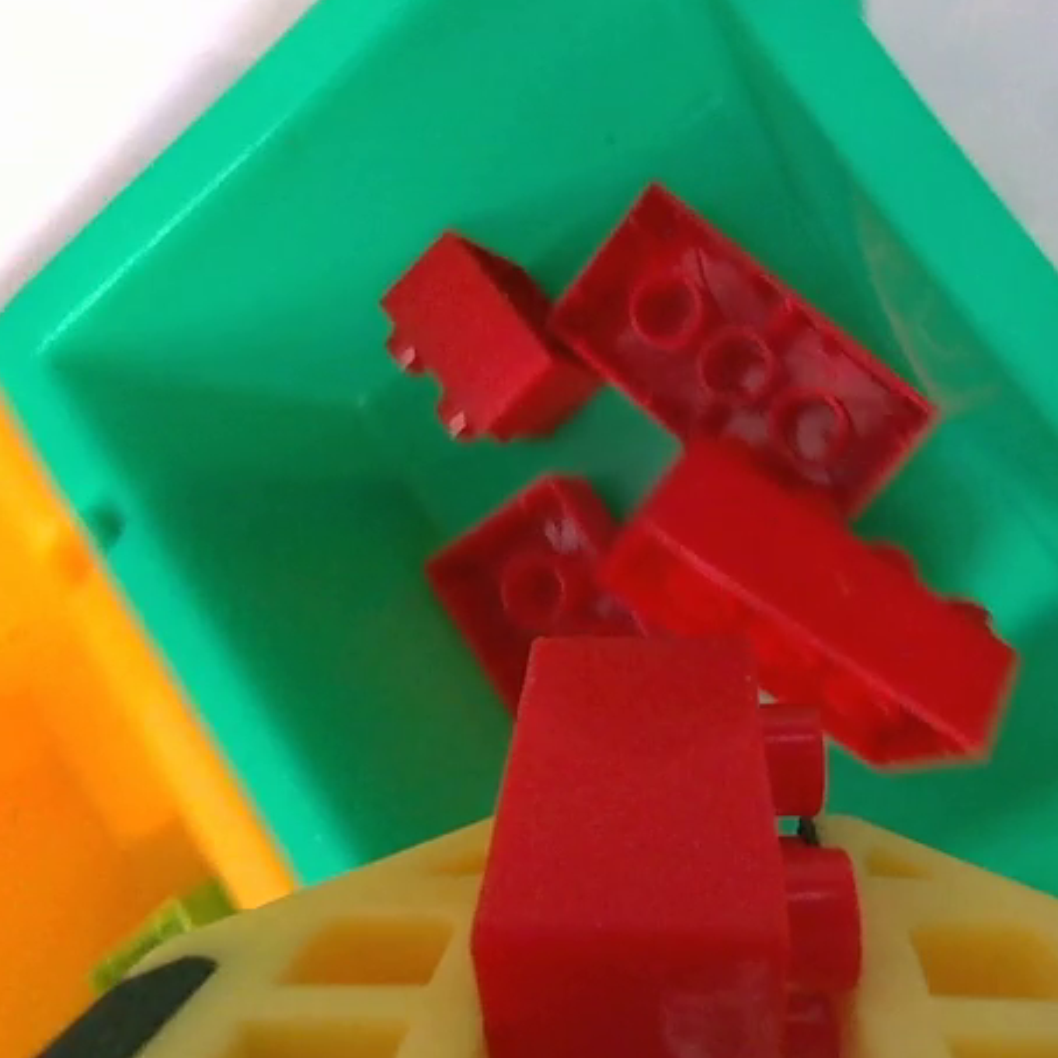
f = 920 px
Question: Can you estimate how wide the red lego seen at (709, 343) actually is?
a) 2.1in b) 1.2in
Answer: b) 1.2in

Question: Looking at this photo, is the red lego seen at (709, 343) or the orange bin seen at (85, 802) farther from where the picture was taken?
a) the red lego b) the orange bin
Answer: b) the orange bin

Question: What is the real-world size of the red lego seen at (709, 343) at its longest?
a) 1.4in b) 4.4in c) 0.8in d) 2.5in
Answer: d) 2.5in

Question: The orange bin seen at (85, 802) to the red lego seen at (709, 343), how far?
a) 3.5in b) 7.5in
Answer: b) 7.5in

